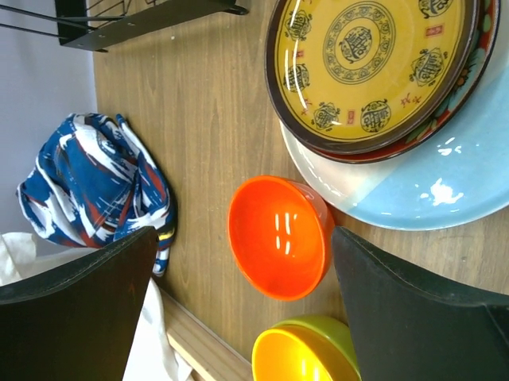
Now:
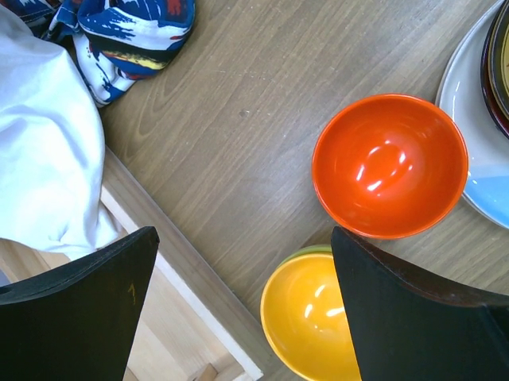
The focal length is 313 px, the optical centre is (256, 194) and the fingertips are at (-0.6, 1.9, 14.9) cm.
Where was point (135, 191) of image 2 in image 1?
[193, 327]
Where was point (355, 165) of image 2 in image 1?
[273, 240]
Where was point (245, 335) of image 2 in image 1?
out of view
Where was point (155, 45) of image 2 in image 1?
[157, 225]
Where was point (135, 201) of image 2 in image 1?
[192, 335]
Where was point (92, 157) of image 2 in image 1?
[154, 315]
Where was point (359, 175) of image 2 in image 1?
[278, 245]
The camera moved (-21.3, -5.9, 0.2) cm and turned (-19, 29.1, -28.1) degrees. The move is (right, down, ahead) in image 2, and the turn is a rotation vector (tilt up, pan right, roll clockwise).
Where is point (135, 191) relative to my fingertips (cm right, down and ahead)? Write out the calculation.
Same point in image 1: (193, 327)
Lens distortion: small
Corrected for the turn = (193, 327) rotated by (19, -29.1, 28.1) degrees = (-42, 140)
Shift in x = -42 - 135 = -177 px
Pixels from centre = -42 - 256 = -298 px
Depth = (focal length · move right - pixels from centre · move ahead) / shift = (313 · (-21.3) - (-298) · 0.2) / (-177) = (-6666.9 - (-59.6)) / (-177) = -6607.3 / (-177) = 37.3 cm
Right of the camera = (x - centre x) · depth / focal length = (135 - 256) · 37.3 / 313 = -14.4 cm
Down from the camera = (y - centre y) · depth / focal length = (191 - 194) · 37.3 / 313 = -0.4 cm
From the fingertips = (right, down, depth) - fingertips = (-14.4, -0.4, 37.3) - (-0.6, 1.9, 14.9) = (-13.8, -2.3, 22.4) cm
Between the fingers? no
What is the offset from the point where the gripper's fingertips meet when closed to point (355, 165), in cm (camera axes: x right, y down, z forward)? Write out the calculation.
Same point in image 1: (273, 240)
Lens distortion: small
Corrected for the turn = (273, 240) rotated by (19, -29.1, 28.1) degrees = (108, 96)
Shift in x = 108 - 355 = -247 px
Pixels from centre = 108 - 256 = -148 px
Depth = (focal length · move right - pixels from centre · move ahead) / shift = (313 · (-21.3) - (-148) · 0.2) / (-247) = (-6666.9 - (-29.6)) / (-247) = -6637.3 / (-247) = 26.9 cm
Right of the camera = (x - centre x) · depth / focal length = (355 - 256) · 26.9 / 313 = 8.5 cm
Down from the camera = (y - centre y) · depth / focal length = (165 - 194) · 26.9 / 313 = -2.5 cm
From the fingertips = (right, down, depth) - fingertips = (8.5, -2.5, 26.9) - (-0.6, 1.9, 14.9) = (9.1, -4.4, 12.0) cm
Between the fingers? no
